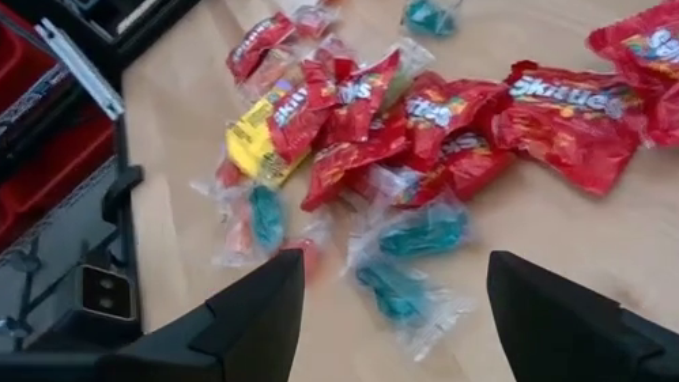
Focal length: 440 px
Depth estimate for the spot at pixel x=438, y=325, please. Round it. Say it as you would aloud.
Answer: twenty-one centimetres
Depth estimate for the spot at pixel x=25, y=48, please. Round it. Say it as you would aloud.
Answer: one hundred thirty-two centimetres
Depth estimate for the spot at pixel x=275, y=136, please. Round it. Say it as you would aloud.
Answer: thirty-two centimetres
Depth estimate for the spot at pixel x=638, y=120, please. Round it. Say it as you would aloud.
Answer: twenty centimetres
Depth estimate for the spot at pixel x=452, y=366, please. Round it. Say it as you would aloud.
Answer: twenty centimetres
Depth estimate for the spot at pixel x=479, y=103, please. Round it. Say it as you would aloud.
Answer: twenty-four centimetres
